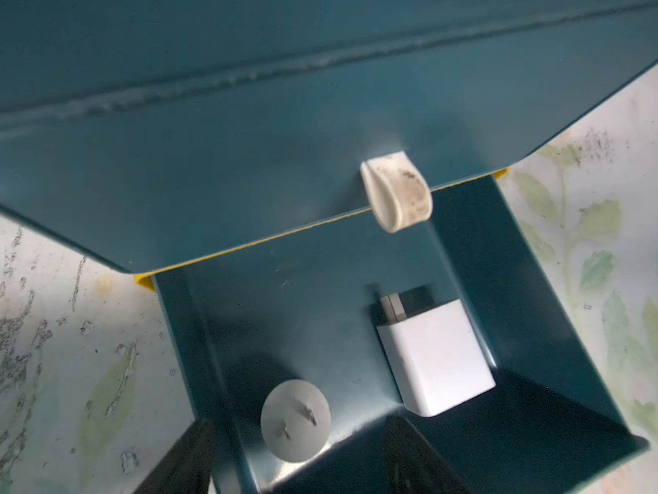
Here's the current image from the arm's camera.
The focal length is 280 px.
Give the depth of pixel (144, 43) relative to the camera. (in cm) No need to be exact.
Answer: Approximately 4 cm
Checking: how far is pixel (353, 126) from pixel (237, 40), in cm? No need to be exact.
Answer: Approximately 3 cm
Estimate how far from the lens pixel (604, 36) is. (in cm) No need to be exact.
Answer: Approximately 8 cm
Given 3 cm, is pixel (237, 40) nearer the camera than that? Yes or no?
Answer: No
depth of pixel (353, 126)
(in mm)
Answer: Approximately 71 mm
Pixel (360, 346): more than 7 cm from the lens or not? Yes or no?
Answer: Yes
